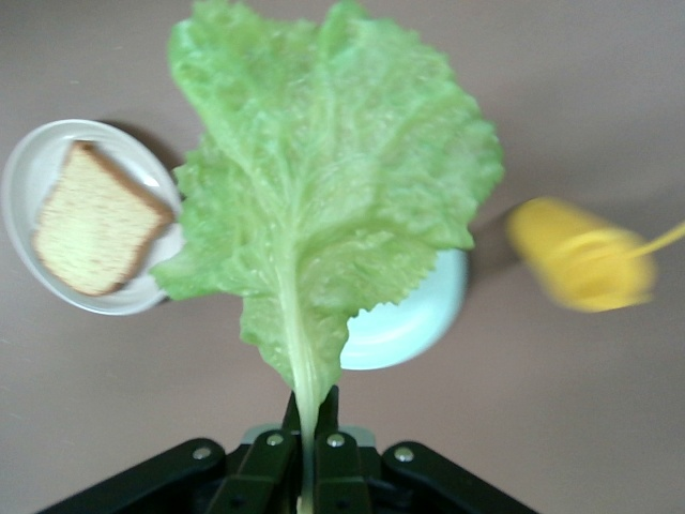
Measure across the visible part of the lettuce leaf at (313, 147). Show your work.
Physical span ≈ 12.5 cm
Edge pixels: (181, 298), (414, 32)
Span in pixels = √((414 − 181)² + (298 − 32)²) = 354 px
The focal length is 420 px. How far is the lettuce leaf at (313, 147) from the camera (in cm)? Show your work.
Depth = focal length × physical span ÷ span in pixels = 420 × 12.5 ÷ 354 = 14.8 cm
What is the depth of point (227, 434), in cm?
49.4
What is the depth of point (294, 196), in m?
0.136
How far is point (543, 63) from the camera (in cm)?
33.1
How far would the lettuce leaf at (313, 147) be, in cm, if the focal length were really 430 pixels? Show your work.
Depth = focal length × physical span ÷ span in pixels = 430 × 12.5 ÷ 354 = 15.2 cm
